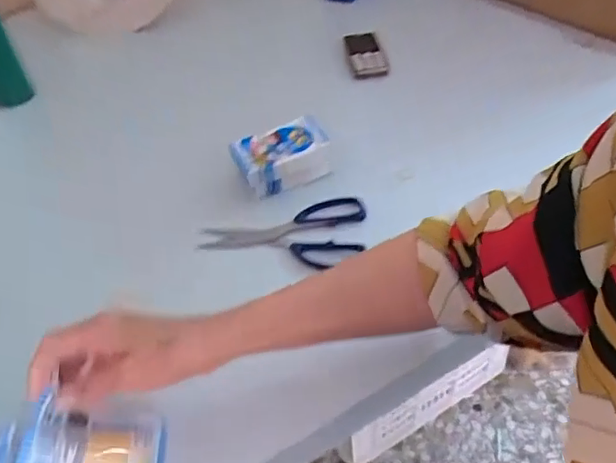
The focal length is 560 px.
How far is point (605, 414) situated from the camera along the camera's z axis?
25.2cm

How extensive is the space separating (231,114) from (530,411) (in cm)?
95.3

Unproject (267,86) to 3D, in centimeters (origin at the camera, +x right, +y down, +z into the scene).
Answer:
(-9.5, -33.6, 129.0)

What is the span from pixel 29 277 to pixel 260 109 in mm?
906

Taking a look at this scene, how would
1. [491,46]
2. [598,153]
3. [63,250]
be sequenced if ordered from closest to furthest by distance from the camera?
[598,153] < [491,46] < [63,250]

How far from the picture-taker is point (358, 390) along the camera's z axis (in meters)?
0.466

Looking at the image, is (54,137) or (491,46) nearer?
(491,46)

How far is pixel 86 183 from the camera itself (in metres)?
1.459

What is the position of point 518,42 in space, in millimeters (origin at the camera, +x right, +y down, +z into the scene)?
(373, -335, 983)

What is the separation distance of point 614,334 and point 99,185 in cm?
141.6

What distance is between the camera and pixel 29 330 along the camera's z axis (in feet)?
5.880

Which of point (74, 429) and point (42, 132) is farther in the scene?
point (42, 132)

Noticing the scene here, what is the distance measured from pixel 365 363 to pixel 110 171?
1150 millimetres

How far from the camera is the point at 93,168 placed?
1.419 meters

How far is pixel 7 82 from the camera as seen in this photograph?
0.866 meters

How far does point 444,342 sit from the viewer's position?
0.465 metres

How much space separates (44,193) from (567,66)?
1.273 m

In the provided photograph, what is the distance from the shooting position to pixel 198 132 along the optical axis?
1.367 m

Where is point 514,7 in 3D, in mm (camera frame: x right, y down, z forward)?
(362, -392, 973)

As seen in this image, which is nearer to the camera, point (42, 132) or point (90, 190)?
point (42, 132)

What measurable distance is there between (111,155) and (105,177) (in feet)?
0.284

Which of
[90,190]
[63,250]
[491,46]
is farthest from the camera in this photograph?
[63,250]

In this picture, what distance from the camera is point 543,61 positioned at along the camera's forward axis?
1.013 metres
